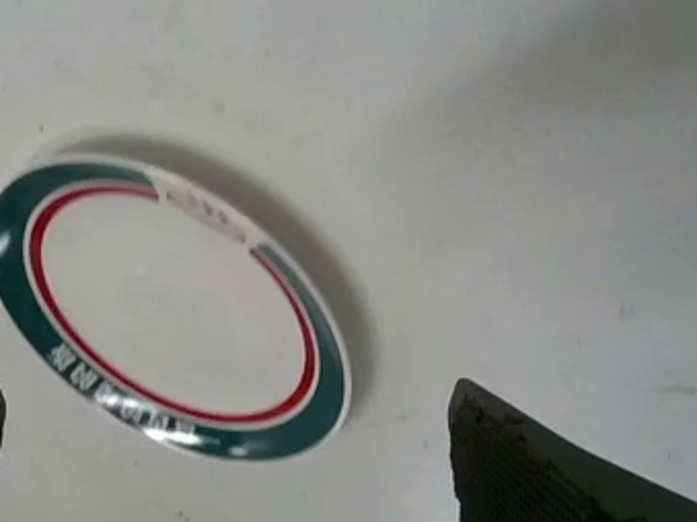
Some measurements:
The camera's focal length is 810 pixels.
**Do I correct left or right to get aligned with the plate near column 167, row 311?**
left

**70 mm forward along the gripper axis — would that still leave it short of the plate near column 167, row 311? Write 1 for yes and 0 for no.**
1

